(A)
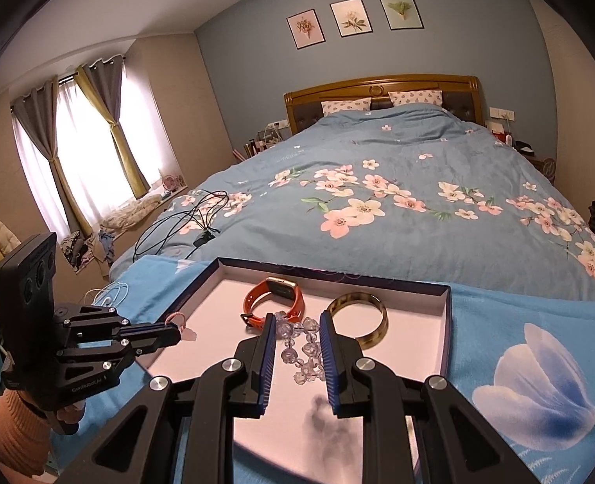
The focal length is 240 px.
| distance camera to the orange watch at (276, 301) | 0.273 metres. |
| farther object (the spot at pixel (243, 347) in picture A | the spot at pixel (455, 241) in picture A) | The spot at pixel (455, 241) in picture A. |
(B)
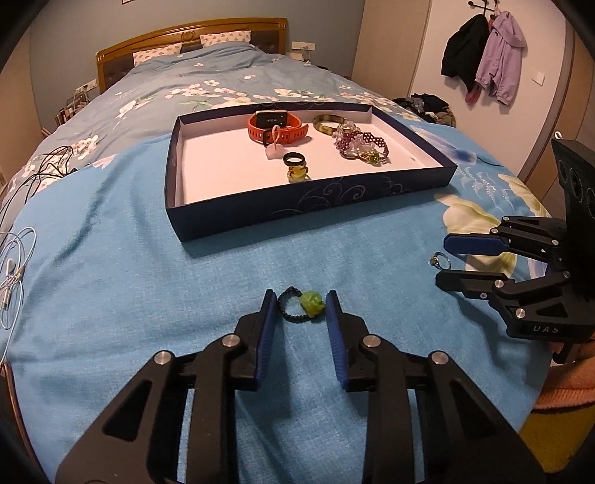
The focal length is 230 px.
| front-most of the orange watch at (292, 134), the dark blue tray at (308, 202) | The dark blue tray. |
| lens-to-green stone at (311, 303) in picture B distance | 0.123 metres. |
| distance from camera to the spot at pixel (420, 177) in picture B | 0.202 metres. |
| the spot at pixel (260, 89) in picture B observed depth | 0.726 metres. |
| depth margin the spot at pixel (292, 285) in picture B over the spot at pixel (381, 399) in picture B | 0.087 metres. |
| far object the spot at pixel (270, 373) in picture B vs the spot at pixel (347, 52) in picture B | The spot at pixel (347, 52) in picture B. |
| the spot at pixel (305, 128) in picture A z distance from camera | 2.136 metres. |
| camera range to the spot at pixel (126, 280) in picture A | 0.420 metres. |
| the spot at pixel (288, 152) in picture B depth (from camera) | 0.237 metres. |
